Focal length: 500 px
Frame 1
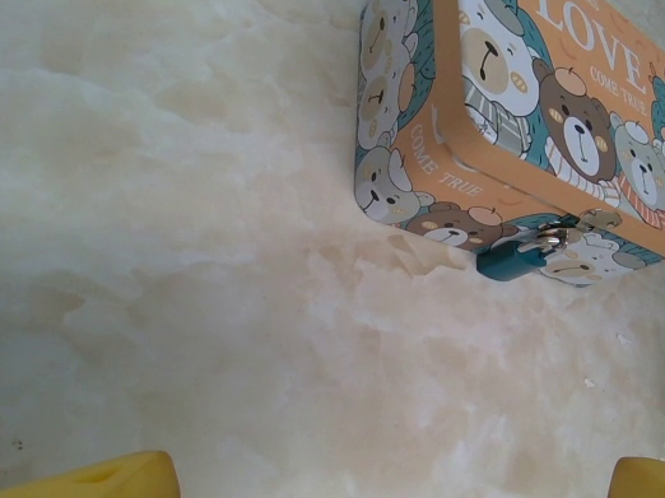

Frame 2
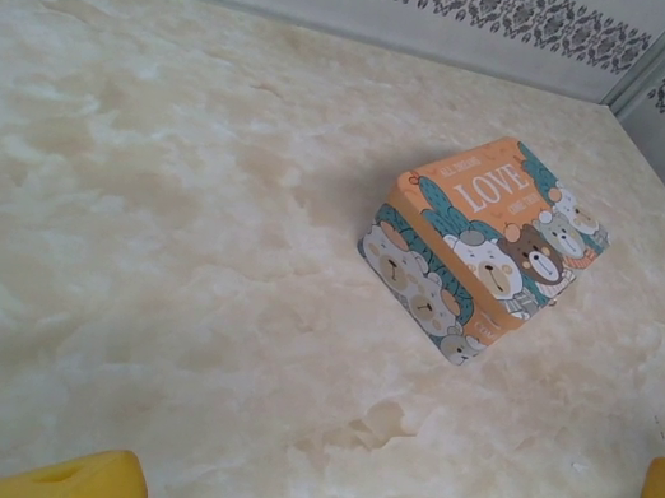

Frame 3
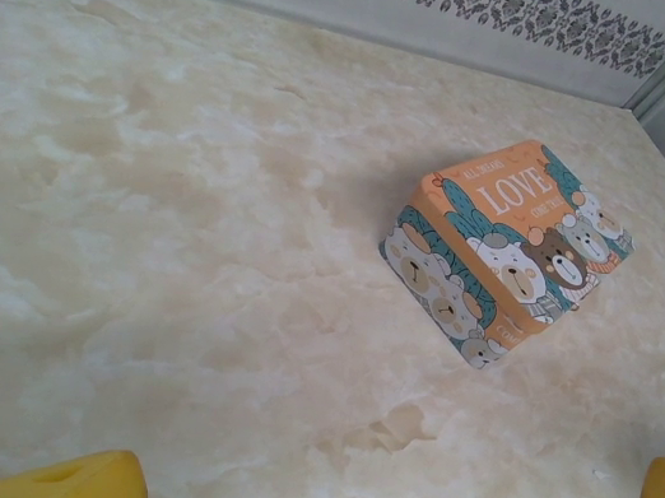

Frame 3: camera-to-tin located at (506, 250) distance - 333 mm.
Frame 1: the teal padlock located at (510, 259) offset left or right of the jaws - Right: 56 mm.
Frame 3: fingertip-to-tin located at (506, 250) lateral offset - Right: 75 mm.
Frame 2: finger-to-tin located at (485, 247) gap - 260 mm.
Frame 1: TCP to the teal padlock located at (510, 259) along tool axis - 155 mm.
